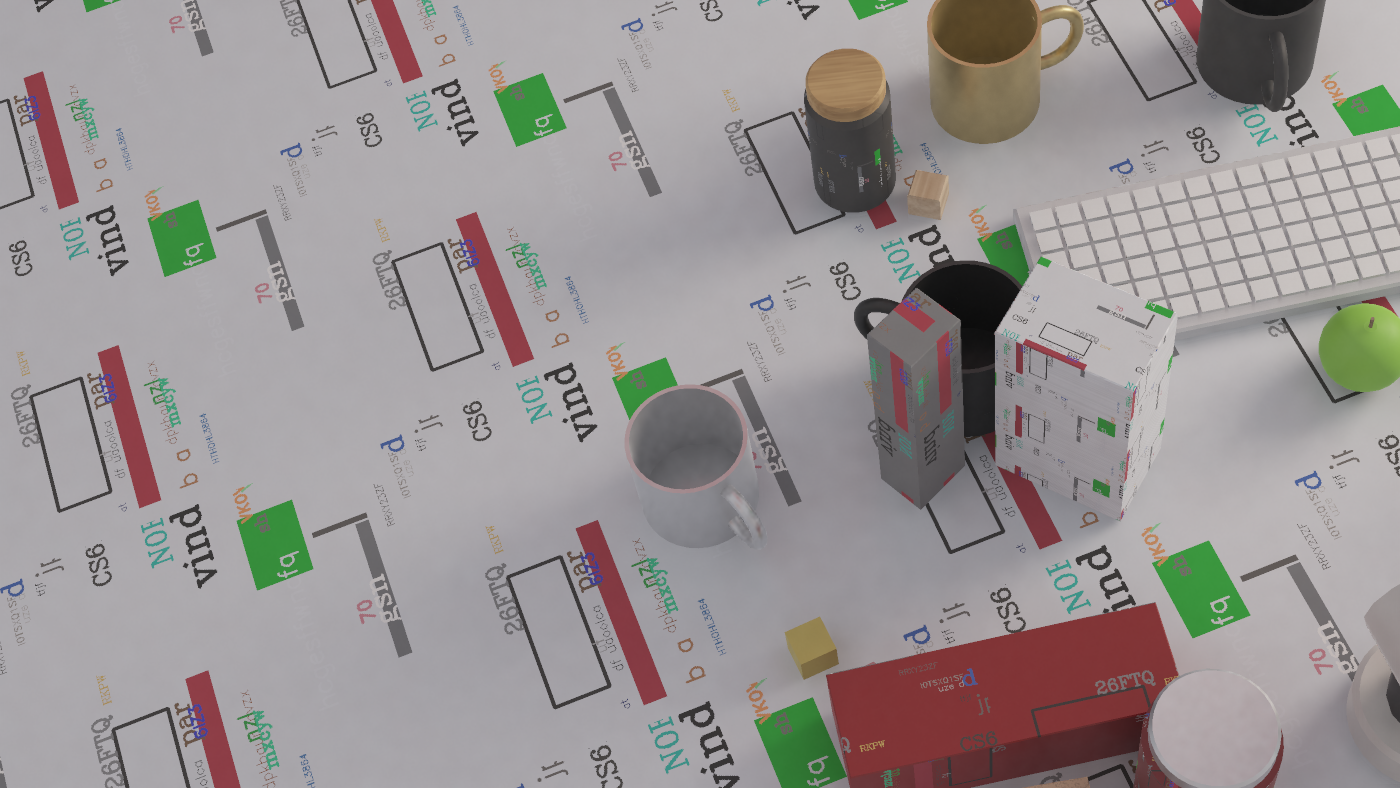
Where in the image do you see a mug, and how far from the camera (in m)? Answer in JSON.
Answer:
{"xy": [994, 88], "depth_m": 1.615}

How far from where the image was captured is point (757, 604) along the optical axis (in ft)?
4.942

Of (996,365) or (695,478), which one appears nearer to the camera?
(996,365)

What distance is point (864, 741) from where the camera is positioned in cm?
138.1

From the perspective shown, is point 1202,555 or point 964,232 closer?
point 1202,555

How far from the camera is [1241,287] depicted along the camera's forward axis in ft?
5.136

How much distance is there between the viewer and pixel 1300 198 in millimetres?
1600

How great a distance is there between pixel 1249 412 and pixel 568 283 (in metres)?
0.497

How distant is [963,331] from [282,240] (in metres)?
0.522

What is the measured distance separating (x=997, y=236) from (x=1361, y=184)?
260mm

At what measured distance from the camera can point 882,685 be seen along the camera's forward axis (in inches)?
55.05

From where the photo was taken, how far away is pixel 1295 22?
5.195 ft

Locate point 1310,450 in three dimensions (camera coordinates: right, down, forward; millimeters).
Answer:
(413, 38, 1515)

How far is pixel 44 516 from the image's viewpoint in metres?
1.606

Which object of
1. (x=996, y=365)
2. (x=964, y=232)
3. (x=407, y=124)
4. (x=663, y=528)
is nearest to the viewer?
(x=996, y=365)

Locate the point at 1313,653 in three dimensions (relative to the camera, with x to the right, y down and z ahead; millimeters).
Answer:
(395, 167, 1443)

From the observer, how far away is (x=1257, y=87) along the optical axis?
1644 millimetres

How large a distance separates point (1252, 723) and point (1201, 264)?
0.406 meters
